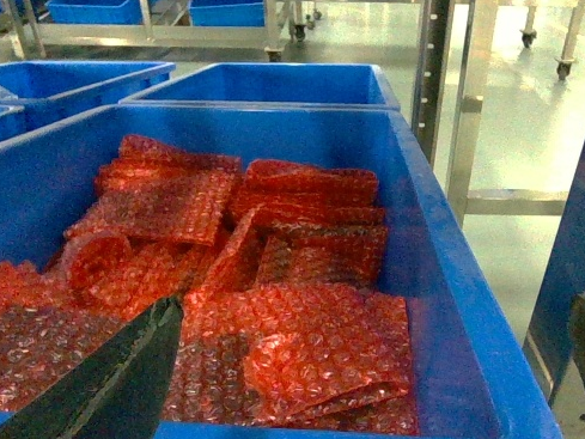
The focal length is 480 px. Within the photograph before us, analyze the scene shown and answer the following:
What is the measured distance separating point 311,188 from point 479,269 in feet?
0.91

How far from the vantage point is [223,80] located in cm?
98.0

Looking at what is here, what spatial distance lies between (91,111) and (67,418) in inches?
20.09

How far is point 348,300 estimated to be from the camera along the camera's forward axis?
30.0 cm

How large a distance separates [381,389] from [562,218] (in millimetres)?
129

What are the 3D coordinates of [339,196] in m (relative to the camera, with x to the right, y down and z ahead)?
(0.046, -0.022, 0.470)

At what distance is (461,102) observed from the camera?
791mm

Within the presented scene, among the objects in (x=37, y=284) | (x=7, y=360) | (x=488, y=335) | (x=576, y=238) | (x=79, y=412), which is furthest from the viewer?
(x=37, y=284)

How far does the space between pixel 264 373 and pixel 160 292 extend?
12.9cm

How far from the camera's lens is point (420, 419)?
0.733 ft

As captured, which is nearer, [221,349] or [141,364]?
[141,364]

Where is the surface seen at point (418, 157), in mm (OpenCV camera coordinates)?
(98, -49, 367)

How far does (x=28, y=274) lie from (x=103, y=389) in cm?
31.5

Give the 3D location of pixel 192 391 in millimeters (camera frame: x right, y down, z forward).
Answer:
(-50, 87, 248)

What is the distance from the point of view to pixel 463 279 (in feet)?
0.65

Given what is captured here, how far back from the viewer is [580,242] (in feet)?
0.72

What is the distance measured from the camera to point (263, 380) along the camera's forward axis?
246 millimetres

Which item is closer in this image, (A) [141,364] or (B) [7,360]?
(A) [141,364]

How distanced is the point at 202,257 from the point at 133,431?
12.39 inches

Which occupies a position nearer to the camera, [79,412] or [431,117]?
[79,412]

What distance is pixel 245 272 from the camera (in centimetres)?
37.4

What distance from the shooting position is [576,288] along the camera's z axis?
0.739 feet

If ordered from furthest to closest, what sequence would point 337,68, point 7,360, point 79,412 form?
1. point 337,68
2. point 7,360
3. point 79,412
